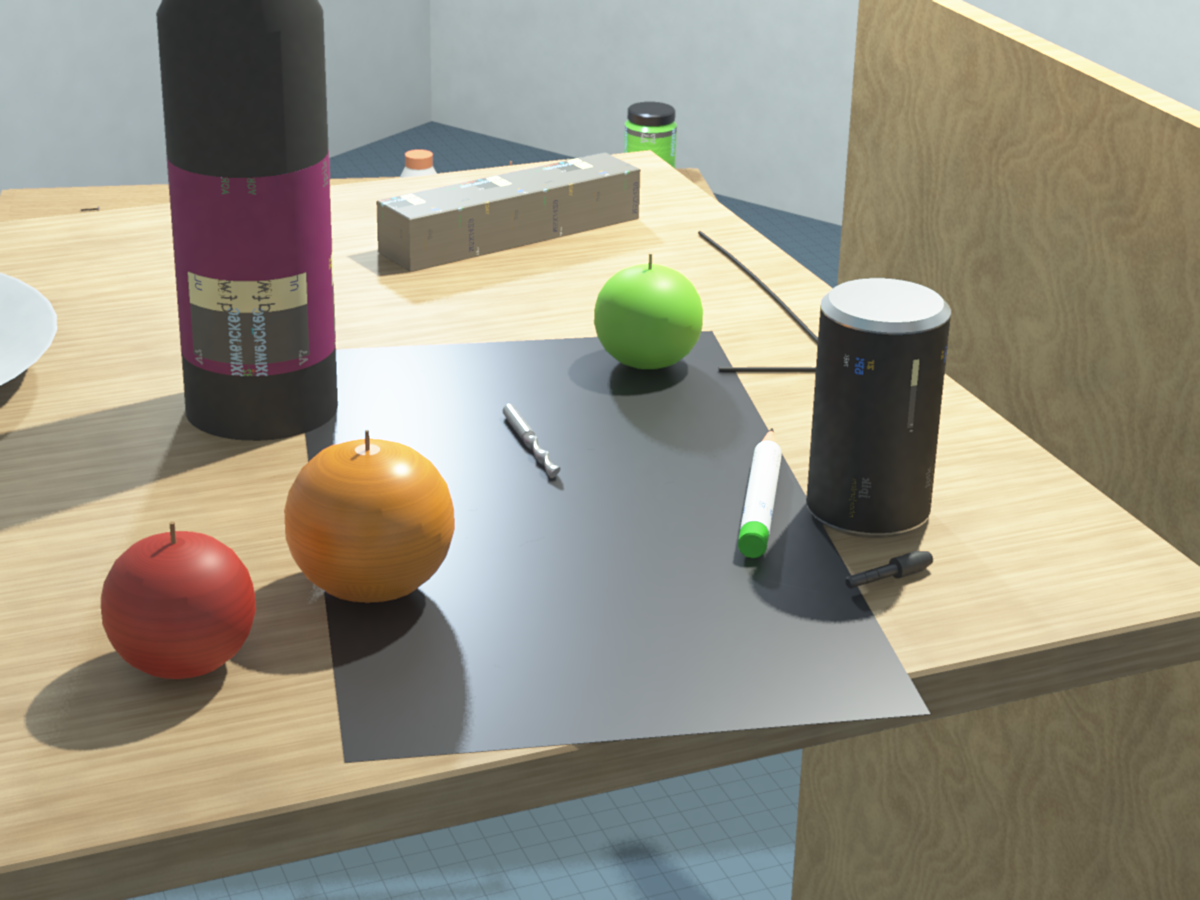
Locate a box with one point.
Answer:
(507, 211)

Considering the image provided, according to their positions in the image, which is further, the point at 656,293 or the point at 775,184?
the point at 775,184

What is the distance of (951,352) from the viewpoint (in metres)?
1.64

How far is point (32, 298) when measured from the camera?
1.31 meters

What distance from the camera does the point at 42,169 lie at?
3801mm

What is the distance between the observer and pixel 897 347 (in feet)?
3.44

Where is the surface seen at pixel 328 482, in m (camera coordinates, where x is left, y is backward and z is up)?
(0.128, -0.996, -0.015)

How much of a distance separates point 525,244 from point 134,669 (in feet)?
1.90

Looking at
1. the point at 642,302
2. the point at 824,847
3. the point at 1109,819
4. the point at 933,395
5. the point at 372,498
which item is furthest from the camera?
the point at 824,847

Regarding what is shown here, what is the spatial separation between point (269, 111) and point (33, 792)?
39.5cm

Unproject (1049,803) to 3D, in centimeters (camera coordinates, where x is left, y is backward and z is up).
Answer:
(-34.2, -160.9, -26.9)

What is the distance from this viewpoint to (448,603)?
103.3cm

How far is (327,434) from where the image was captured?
1198 mm

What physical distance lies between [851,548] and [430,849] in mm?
1324

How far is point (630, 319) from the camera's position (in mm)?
1252

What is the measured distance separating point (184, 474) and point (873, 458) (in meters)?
0.37

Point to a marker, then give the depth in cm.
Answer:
(760, 498), 110.6 cm

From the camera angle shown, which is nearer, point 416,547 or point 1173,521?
point 416,547

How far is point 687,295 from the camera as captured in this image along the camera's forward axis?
126.2cm
